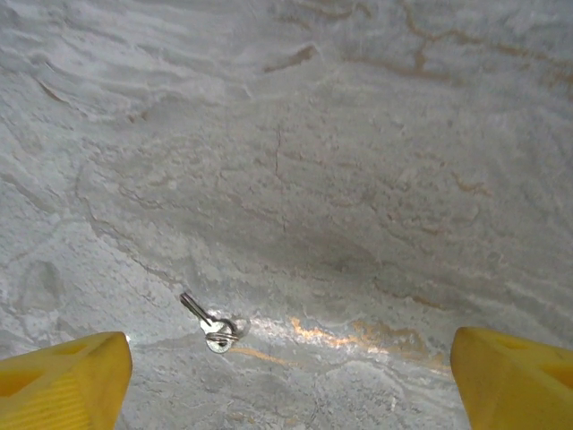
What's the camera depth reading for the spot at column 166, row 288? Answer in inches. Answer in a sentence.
Relative to the camera, the spot at column 166, row 288 sits at a depth of 6.7 in.

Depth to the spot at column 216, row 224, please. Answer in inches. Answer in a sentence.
The camera is separated from the spot at column 216, row 224 by 6.4 in.

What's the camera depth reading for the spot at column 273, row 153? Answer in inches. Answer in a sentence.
The distance between the lens and the spot at column 273, row 153 is 6.0 in.

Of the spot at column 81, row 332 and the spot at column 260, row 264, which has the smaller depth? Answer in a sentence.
Comparing the spot at column 81, row 332 with the spot at column 260, row 264, the nearer to the camera is the spot at column 260, row 264.

